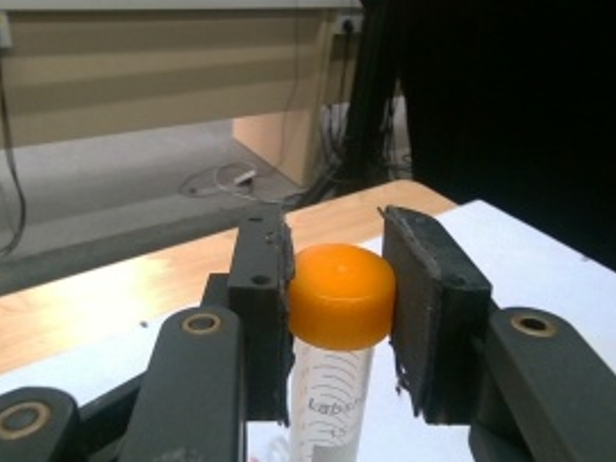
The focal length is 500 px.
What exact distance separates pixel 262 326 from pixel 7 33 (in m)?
1.40

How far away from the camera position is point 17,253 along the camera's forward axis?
1.46 m

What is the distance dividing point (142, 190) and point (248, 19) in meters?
0.76

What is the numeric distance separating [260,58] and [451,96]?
62.7 centimetres

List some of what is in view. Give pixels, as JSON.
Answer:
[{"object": "test tube", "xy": [326, 422]}]

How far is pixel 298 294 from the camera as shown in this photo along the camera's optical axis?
9.2cm

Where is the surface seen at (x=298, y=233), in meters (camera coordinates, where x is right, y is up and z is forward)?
(-0.010, -0.002, 0.502)

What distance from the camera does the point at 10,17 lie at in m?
1.16

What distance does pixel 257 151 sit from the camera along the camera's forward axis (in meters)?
2.23

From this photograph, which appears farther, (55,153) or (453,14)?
(55,153)

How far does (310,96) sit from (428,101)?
0.50m

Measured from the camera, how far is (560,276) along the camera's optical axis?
1.503 feet

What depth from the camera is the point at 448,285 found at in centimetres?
7.7

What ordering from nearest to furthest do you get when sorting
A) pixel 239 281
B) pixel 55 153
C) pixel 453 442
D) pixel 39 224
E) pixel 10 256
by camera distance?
pixel 239 281 → pixel 453 442 → pixel 10 256 → pixel 39 224 → pixel 55 153

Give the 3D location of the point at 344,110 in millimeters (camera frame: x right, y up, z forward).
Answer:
(135, 454, 1884)

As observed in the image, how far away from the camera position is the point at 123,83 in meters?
1.39

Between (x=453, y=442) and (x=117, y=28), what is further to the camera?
(x=117, y=28)

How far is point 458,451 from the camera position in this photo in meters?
0.29
